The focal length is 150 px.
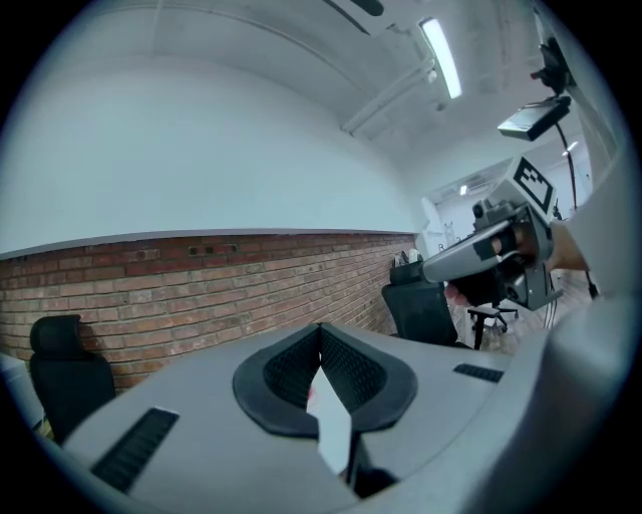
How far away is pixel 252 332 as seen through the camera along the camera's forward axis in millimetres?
646

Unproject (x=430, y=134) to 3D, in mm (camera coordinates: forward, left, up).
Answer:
(2079, -2182, 2353)

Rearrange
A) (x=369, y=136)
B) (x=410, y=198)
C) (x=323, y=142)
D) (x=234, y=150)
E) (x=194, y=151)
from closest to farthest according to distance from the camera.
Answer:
(x=194, y=151) → (x=234, y=150) → (x=323, y=142) → (x=369, y=136) → (x=410, y=198)

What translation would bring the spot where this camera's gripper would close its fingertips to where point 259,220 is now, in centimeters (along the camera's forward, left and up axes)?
(55.2, 28.5, 20.9)

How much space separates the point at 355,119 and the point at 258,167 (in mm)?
1524

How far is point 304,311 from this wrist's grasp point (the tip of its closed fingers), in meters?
0.801

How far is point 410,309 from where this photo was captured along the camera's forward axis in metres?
0.998

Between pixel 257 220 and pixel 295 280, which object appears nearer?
pixel 257 220

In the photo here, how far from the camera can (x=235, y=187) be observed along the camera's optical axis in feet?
2.012

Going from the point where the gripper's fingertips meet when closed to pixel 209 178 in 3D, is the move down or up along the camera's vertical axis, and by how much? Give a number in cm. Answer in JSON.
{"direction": "up", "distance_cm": 38.8}

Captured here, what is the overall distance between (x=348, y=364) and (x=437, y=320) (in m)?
1.239

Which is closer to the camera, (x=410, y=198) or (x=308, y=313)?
(x=308, y=313)

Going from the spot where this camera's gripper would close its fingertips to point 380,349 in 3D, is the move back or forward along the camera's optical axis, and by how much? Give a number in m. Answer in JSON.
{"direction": "back", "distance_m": 0.038}

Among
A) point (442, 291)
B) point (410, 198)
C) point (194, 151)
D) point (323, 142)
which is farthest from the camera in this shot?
point (410, 198)

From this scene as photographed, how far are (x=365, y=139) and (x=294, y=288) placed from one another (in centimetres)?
244.0

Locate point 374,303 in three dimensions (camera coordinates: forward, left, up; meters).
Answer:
(1.305, -0.509, -0.458)

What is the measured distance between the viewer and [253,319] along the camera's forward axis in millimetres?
667

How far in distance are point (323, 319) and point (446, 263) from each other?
35.54 inches

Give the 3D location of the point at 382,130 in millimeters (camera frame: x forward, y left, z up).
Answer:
(1922, -1021, 2001)

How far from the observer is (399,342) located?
0.077m

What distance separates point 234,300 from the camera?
63.5 cm

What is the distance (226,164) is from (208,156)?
0.321 ft

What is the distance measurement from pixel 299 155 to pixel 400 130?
7.955ft

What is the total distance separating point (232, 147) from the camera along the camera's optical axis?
0.628 m

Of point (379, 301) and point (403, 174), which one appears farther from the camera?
point (403, 174)

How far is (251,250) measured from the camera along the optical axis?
0.742 meters

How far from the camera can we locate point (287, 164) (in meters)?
0.849
